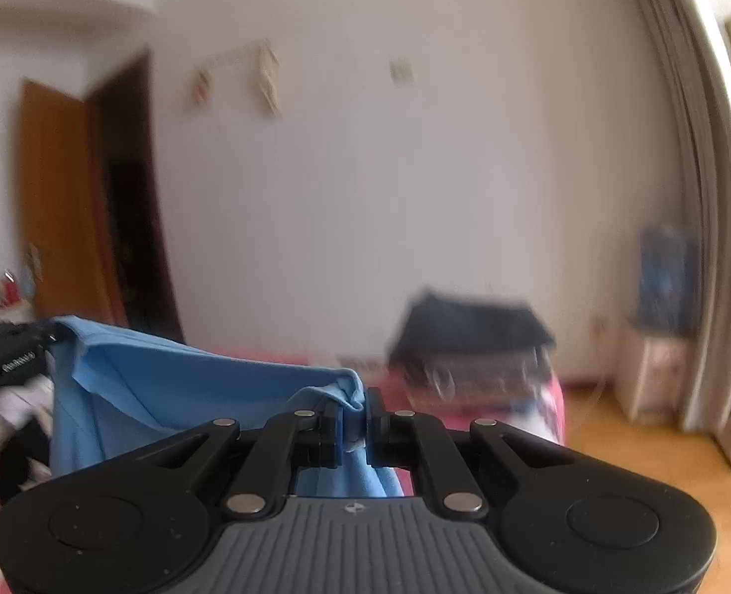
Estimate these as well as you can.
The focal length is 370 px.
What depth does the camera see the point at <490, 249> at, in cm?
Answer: 136.3 cm.
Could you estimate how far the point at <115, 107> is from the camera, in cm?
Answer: Around 183.1 cm.
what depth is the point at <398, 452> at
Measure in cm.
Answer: Maybe 9.3 cm.
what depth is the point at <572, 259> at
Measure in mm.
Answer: About 1266 mm.
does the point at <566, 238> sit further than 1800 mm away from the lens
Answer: no
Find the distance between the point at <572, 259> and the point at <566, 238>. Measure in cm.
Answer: Somewhere around 8.6 cm.
